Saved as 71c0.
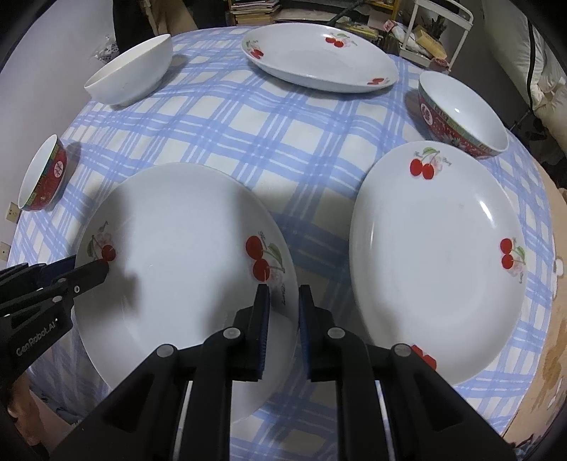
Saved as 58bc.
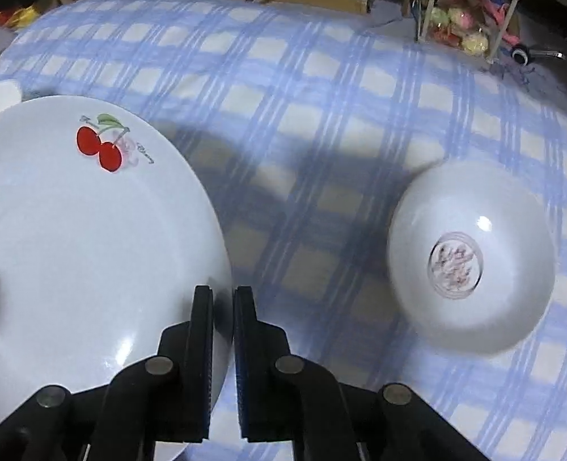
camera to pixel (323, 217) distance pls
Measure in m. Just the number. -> 0.235
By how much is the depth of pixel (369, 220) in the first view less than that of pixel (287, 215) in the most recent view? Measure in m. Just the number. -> 0.103
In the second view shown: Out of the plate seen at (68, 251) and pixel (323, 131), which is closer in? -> plate seen at (68, 251)
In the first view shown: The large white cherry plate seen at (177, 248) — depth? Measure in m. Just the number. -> 0.147
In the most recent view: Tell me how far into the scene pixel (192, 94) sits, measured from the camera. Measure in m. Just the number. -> 0.268
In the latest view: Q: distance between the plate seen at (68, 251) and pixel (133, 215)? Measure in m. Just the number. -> 0.040
